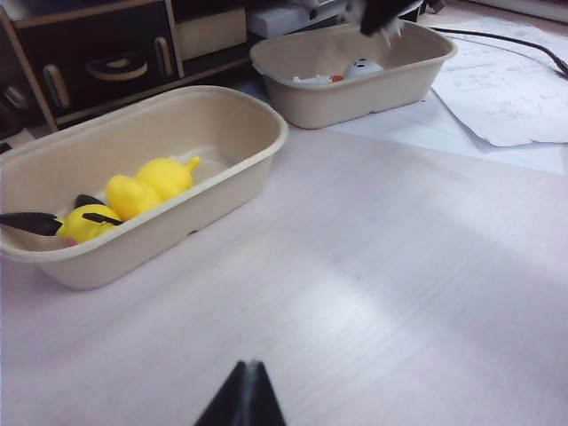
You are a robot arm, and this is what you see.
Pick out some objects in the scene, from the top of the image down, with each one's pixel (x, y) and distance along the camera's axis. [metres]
1. white box: [281, 19]; 0.398 m
2. beige plastic bin: [413, 61]; 0.413 m
3. white toy figure: [360, 67]; 0.367 m
4. white toy figure: [319, 79]; 0.408 m
5. white paper sheet: [508, 93]; 0.400 m
6. beige plastic bin: [236, 136]; 0.317 m
7. yellow pikachu toy: [159, 179]; 0.246 m

